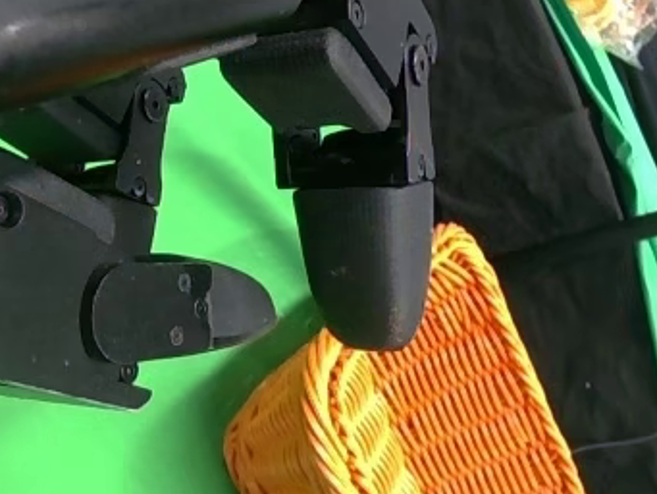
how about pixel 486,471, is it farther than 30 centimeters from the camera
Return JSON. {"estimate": true}
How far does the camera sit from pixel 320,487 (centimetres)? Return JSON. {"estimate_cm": 27.3}
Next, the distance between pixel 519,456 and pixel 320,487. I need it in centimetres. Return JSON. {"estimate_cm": 19.3}
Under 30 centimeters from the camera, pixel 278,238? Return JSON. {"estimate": false}
